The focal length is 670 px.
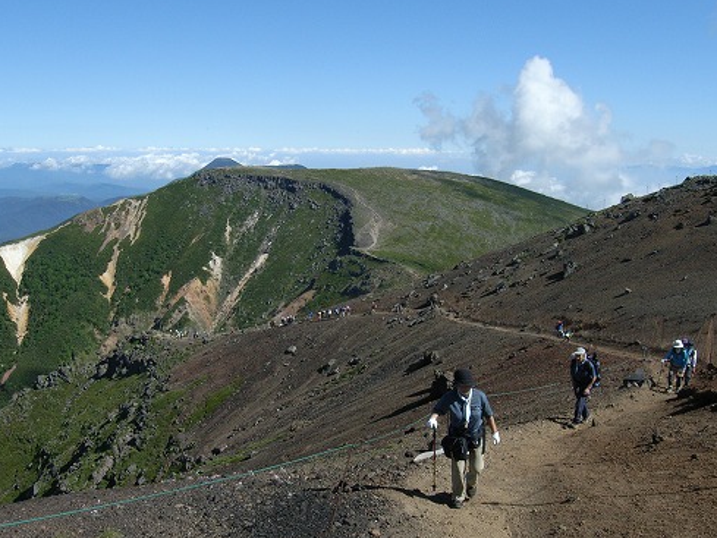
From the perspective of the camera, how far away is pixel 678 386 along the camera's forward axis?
19605 millimetres

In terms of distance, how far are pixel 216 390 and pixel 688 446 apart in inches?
1823

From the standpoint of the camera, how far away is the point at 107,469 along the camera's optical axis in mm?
51860

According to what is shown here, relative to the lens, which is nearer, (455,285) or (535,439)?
(535,439)

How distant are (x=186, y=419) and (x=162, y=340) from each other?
22.0 meters

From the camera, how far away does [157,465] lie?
47146 mm

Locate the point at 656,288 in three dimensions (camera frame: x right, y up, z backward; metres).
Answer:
(16.80, -1.11, -38.33)

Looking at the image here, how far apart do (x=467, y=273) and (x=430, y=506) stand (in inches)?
2002

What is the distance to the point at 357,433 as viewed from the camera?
1129 inches

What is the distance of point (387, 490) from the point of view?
12.4 m

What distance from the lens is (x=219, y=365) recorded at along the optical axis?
60.0m

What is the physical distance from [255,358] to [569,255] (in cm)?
2717

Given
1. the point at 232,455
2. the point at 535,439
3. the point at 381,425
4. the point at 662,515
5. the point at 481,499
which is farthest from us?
the point at 232,455

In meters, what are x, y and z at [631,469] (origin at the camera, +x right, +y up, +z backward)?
(5.06, -3.74, -12.44)

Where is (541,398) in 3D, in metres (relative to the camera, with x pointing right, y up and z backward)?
(5.89, -4.17, -21.63)

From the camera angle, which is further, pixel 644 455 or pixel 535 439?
pixel 535 439

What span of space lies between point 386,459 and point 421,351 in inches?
1029

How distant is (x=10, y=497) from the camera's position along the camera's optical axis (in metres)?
57.4

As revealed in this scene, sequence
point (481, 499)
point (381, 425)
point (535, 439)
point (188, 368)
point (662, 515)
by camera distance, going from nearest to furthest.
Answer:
point (662, 515)
point (481, 499)
point (535, 439)
point (381, 425)
point (188, 368)

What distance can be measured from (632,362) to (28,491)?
52.5 m

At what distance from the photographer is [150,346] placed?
72089mm

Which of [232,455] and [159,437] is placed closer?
[232,455]

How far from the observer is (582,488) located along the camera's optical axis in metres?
12.0
